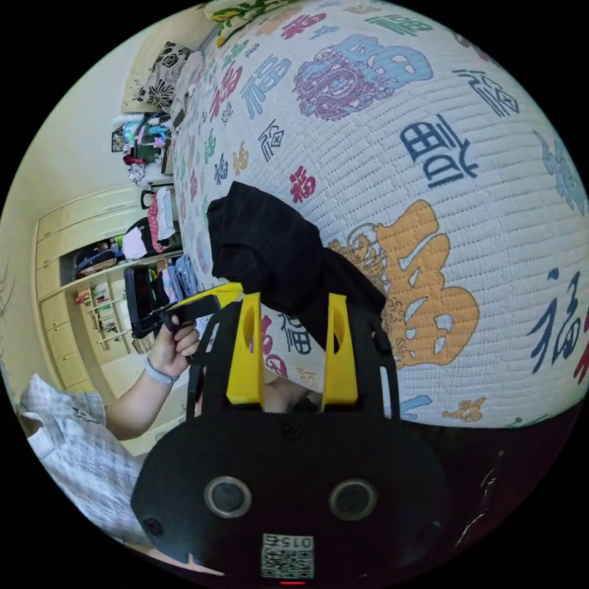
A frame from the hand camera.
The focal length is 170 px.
The camera is separated from the surface at column 319, row 179 by 7 inches.
The camera is separated from the surface at column 381, row 164 by 5 inches.
The camera is separated from the surface at column 317, row 207 by 7 inches.
The camera is separated from the surface at column 155, row 232 by 52 inches.
The camera is separated from the surface at column 402, row 359 by 6 inches.
